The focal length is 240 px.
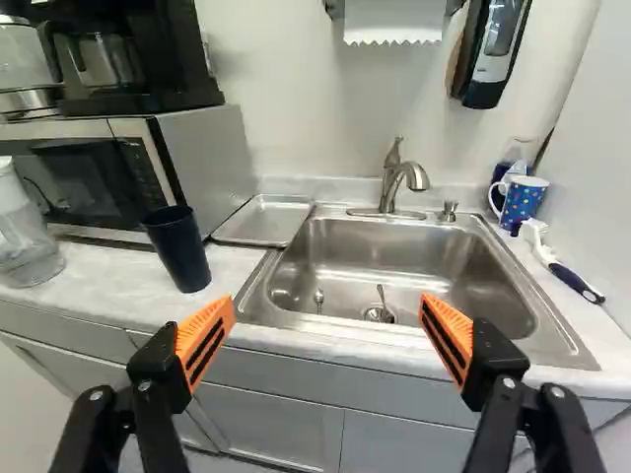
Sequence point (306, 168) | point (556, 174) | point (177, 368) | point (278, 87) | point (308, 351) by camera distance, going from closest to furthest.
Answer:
point (177, 368) < point (308, 351) < point (556, 174) < point (278, 87) < point (306, 168)

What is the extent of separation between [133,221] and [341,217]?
570 millimetres

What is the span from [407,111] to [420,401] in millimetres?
758

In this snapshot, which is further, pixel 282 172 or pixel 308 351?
pixel 282 172

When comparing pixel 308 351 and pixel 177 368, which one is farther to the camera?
pixel 308 351

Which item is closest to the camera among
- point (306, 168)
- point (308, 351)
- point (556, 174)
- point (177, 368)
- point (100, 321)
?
point (177, 368)

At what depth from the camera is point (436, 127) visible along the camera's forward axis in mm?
726

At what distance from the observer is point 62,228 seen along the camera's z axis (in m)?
0.631

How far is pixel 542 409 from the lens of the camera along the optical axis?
0.098 meters

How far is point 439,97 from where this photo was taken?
680mm

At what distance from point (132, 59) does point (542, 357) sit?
0.990 meters

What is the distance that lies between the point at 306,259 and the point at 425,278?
409 millimetres

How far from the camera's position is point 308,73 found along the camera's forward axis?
70.2cm

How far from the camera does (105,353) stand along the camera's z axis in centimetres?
54.3

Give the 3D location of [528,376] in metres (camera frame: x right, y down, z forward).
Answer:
(0.305, 0.195, 0.344)

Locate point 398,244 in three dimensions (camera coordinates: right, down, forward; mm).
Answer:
(244, -5, 779)

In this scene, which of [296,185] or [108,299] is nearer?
[108,299]

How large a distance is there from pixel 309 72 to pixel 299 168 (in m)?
0.294

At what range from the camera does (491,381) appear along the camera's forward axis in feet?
0.355

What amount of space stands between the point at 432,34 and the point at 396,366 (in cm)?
64.2

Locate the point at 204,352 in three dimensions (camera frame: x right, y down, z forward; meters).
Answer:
(-0.072, 0.063, 0.139)

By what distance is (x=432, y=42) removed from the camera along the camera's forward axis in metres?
0.482

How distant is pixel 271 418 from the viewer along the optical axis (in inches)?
23.23
